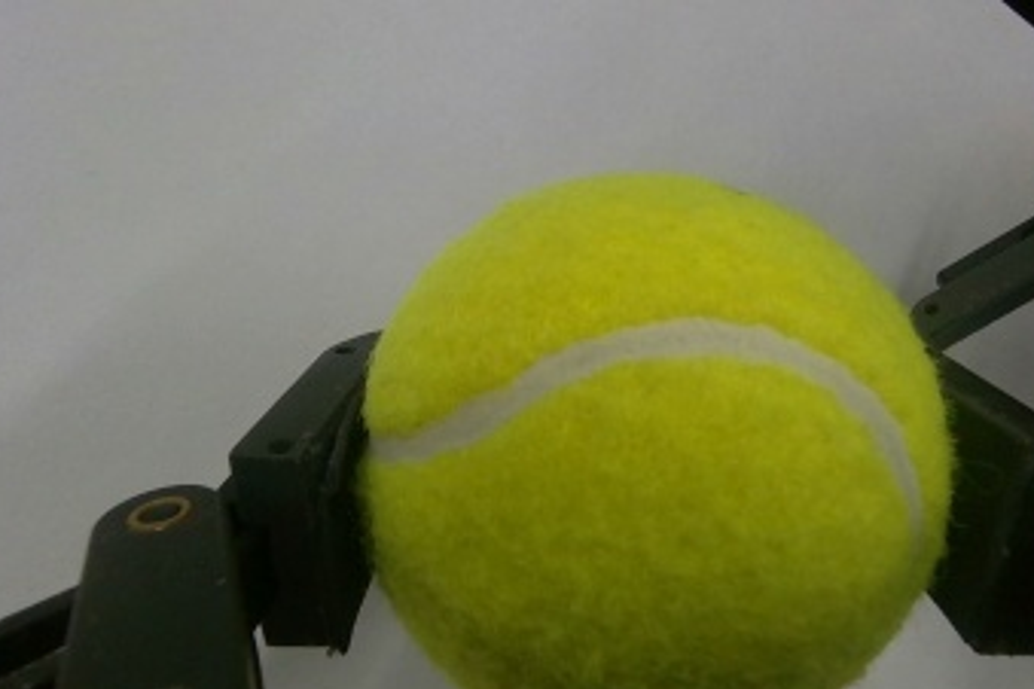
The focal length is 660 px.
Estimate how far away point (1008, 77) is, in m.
0.262
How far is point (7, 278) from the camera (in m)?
0.128
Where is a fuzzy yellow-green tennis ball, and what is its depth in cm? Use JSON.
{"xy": [657, 471], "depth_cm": 5.9}
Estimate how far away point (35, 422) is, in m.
0.122
